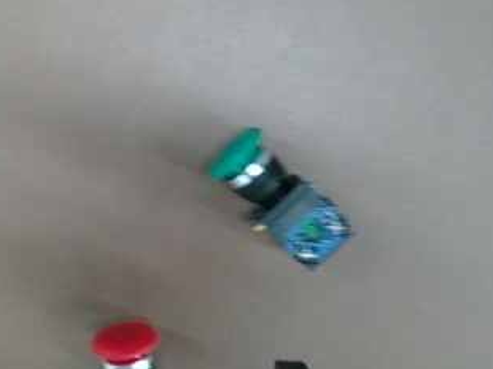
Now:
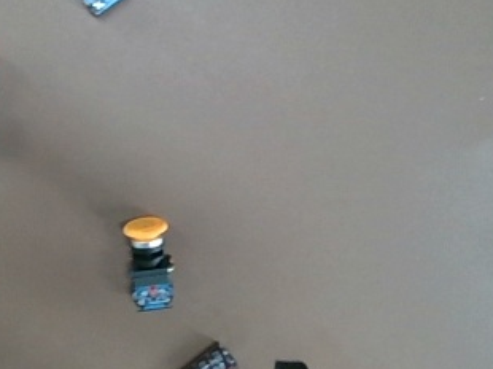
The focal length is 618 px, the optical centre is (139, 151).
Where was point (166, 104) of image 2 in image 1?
[424, 368]
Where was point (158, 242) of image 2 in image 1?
out of view
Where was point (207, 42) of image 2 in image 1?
[477, 270]
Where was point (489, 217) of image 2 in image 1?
out of view
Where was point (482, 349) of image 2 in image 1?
out of view
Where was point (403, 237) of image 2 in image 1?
out of view
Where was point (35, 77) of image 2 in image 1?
[223, 352]
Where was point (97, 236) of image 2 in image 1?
out of view
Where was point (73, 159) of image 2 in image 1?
out of view
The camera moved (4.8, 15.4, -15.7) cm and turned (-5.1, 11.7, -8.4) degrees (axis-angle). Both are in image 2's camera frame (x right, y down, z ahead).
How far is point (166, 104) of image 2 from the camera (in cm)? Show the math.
Same point in image 1: (424, 368)
Lens distortion: small
Corrected for the turn = (424, 368) rotated by (5.1, -11.7, 8.4) degrees = (250, 323)
Parallax in y = 323 - 104 = 219 px
Pixels from centre = 323 - 151 = 172 px
Depth = (focal length * move down - pixels from centre * move ahead) / parallax = (618 * 15.4 - 172 * (-15.7)) / 219 = (9517.2 - (-2700.4)) / 219 = 12217.6 / 219 = 55.8 cm
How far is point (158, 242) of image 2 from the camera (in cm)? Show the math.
Same point in image 1: out of view, so can't triangulate
Depth ~ 54.7 cm
